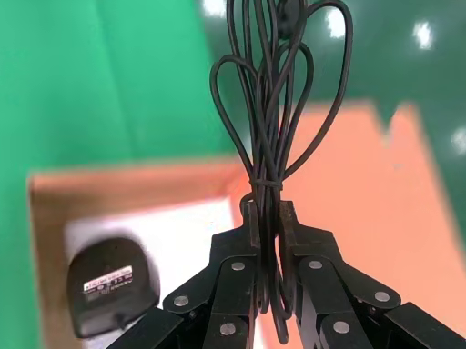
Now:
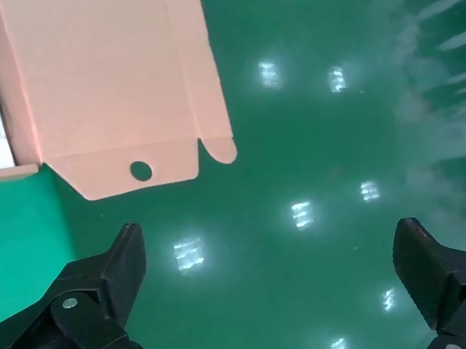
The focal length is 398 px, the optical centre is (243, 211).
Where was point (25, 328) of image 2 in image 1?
on the gripper
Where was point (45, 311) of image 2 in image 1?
on the gripper
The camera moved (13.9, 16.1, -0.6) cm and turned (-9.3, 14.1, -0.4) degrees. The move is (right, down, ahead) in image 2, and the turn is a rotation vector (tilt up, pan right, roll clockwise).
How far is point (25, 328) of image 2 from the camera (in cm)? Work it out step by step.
Same point in image 1: it moves with the camera, so can't triangulate
Depth ≈ 9.4 cm
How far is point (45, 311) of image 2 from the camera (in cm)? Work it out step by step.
Same point in image 1: it moves with the camera, so can't triangulate
Depth ≈ 10.1 cm
